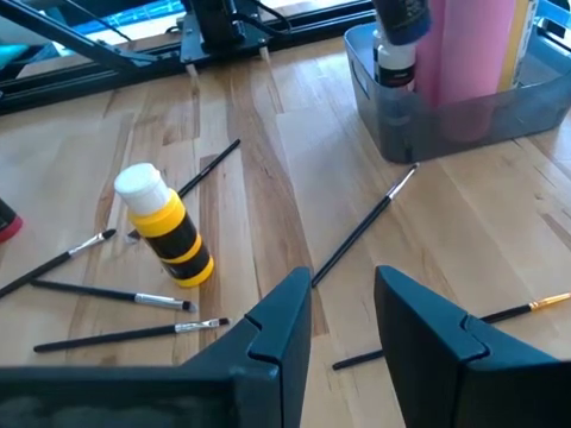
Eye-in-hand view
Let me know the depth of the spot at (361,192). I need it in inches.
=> The camera is 13.2 in from the spot at (361,192).
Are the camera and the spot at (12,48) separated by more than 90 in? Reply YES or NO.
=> YES
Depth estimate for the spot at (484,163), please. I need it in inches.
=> Depth: 13.0 in.
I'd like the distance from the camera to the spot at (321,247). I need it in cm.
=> Approximately 30.1 cm.
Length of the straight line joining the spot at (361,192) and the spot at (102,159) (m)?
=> roughly 0.298 m
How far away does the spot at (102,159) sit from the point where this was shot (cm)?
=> It's about 45.0 cm away.
